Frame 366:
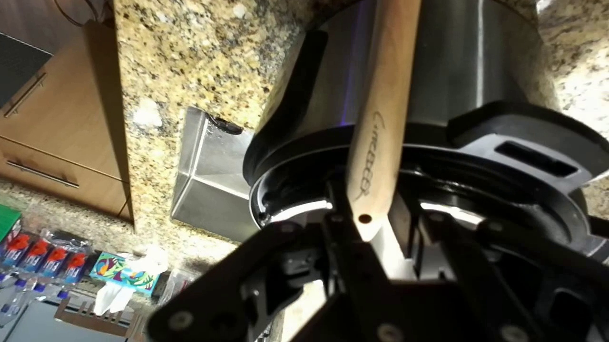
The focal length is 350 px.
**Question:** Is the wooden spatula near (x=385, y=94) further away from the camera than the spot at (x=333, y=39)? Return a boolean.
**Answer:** False

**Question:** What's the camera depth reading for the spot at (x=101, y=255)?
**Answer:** 1302 millimeters

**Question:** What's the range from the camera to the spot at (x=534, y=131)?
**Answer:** 153 millimeters

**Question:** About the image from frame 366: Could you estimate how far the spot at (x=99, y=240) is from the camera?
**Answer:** 1214 millimeters

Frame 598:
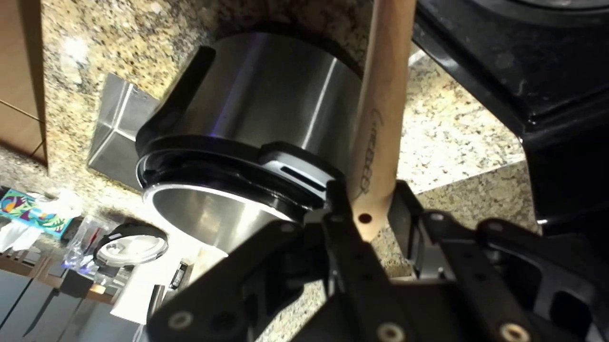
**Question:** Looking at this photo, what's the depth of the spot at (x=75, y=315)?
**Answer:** 3964 millimeters

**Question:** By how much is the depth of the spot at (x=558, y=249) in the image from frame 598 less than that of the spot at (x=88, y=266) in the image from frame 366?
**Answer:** 1205 millimeters

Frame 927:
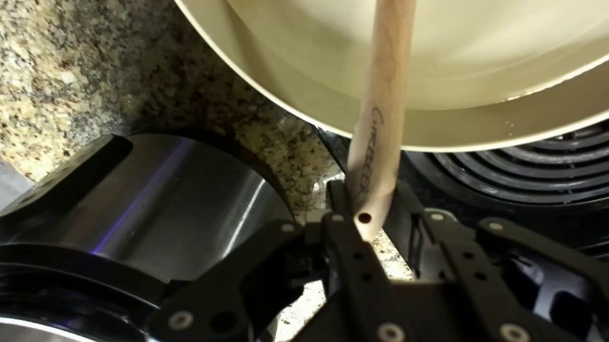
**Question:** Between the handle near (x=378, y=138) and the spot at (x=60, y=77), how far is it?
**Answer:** 353 millimeters

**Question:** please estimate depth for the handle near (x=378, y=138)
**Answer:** 149 millimeters

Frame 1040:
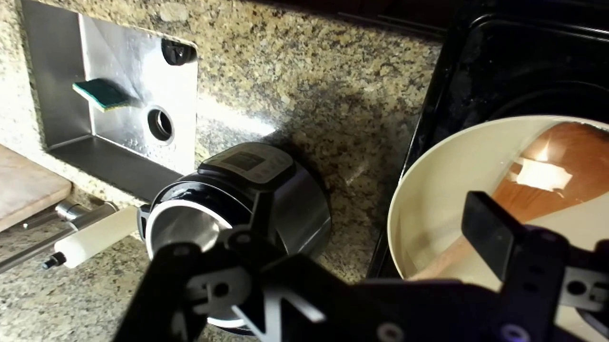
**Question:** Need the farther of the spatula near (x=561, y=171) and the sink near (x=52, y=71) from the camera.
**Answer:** The sink

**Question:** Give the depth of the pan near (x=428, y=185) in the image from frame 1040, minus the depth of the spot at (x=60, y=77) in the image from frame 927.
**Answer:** 82 millimeters

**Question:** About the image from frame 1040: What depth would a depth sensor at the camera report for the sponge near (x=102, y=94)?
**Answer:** 938 millimeters

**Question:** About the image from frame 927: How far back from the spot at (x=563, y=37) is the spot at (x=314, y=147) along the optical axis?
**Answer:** 161 millimeters

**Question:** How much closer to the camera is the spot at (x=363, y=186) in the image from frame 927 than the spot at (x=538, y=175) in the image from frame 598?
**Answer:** 181 millimeters

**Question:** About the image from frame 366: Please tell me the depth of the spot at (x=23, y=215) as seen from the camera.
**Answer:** 1159 millimeters

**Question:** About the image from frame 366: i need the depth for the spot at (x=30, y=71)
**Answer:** 1872 millimeters

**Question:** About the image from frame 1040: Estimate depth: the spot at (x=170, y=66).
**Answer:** 847 millimeters

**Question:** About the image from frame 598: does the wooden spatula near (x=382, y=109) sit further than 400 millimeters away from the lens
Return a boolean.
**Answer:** False

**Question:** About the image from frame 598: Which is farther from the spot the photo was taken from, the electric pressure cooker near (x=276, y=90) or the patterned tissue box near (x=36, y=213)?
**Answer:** The patterned tissue box

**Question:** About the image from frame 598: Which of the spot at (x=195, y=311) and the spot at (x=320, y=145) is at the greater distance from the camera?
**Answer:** The spot at (x=320, y=145)

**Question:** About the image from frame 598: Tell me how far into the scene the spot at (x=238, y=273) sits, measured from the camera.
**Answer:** 97 millimeters

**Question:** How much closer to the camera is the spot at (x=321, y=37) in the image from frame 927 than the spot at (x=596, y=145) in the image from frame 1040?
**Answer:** 128 millimeters

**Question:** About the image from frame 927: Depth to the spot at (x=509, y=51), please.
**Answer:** 195 millimeters

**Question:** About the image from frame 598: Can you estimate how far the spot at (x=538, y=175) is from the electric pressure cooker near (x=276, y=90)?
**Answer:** 260 millimeters

